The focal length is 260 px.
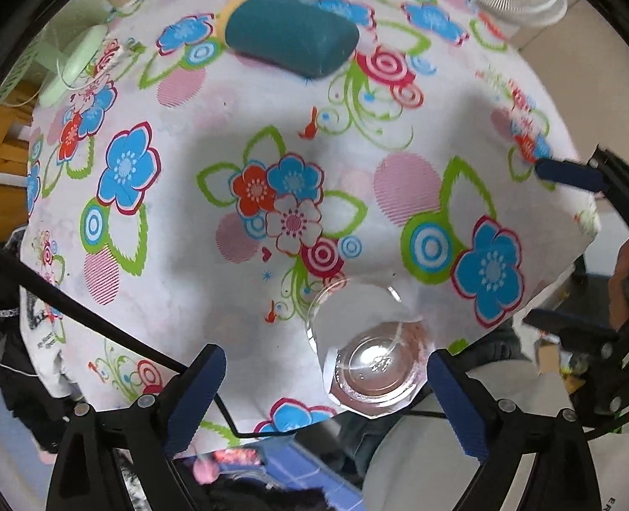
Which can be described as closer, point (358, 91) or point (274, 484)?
point (358, 91)

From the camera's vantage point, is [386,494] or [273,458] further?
[273,458]

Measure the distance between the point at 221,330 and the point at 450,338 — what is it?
0.624 feet

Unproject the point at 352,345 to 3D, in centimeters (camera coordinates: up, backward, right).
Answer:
(-4.1, -11.3, 1.7)

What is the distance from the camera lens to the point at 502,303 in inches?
7.40

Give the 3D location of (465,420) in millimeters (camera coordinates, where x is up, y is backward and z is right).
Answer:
(-57, -66, 53)

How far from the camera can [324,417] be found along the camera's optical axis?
0.625ft

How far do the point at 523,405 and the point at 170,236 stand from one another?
402 millimetres

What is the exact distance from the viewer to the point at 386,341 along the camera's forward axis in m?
0.115

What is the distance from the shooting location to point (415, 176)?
188 mm

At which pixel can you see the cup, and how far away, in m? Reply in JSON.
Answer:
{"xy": [375, 370], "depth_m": 0.116}

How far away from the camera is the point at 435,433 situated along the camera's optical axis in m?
0.227

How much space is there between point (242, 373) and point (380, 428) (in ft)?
0.855

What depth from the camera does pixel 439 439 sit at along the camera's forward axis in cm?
21.6

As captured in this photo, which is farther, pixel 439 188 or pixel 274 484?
pixel 274 484

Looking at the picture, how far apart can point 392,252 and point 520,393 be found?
261 mm

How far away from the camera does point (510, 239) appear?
0.616 ft

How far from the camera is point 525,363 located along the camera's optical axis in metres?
0.268

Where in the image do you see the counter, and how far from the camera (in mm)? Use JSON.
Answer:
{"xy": [279, 107], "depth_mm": 189}
